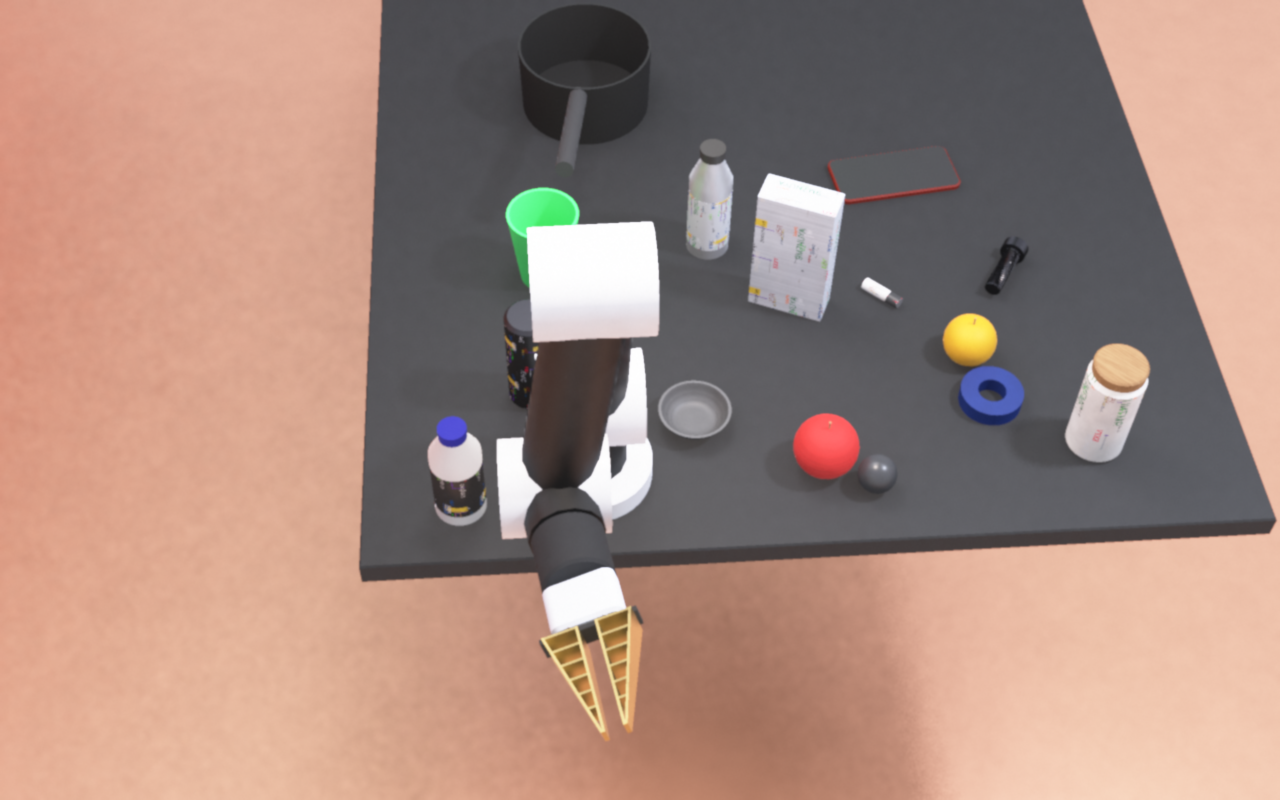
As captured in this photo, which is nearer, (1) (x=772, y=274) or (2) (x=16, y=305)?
(1) (x=772, y=274)

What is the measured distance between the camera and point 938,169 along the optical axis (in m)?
2.120

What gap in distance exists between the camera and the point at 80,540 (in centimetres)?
274.5

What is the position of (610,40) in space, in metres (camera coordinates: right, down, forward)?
(-0.039, -0.477, 2.216)

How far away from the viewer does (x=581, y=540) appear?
5.135 ft

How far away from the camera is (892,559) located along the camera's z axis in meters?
2.742

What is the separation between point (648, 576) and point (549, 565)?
1171mm

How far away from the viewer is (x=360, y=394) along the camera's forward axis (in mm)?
2944

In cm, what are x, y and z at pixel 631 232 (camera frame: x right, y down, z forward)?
(-0.7, -14.4, 143.5)

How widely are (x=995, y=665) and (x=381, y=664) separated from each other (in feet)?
3.154

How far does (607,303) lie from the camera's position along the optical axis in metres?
1.420

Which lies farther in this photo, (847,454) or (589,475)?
(847,454)

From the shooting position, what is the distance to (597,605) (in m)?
1.527

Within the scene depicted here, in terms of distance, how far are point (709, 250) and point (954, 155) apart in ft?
1.220

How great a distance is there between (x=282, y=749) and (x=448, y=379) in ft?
2.891

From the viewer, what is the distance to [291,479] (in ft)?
9.276
